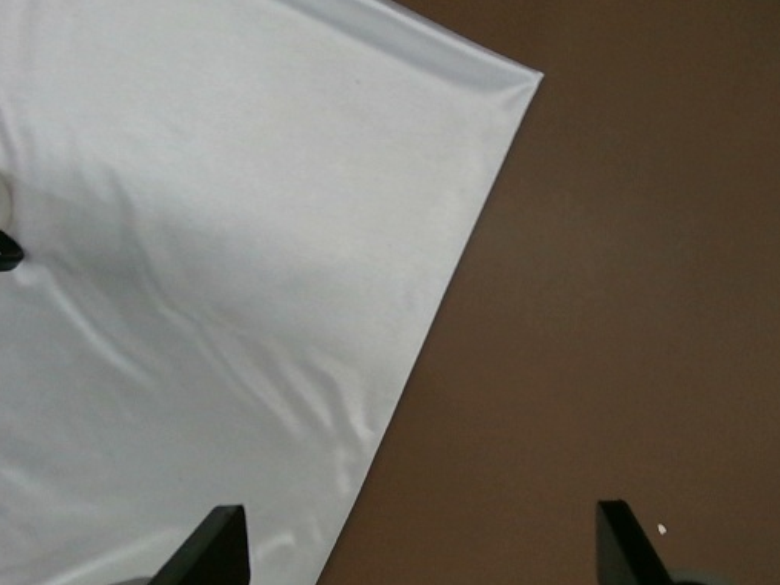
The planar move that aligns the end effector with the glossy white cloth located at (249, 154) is 0.176 m to the left and 0.143 m up.
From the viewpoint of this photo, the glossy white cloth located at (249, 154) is 0.530 m away.
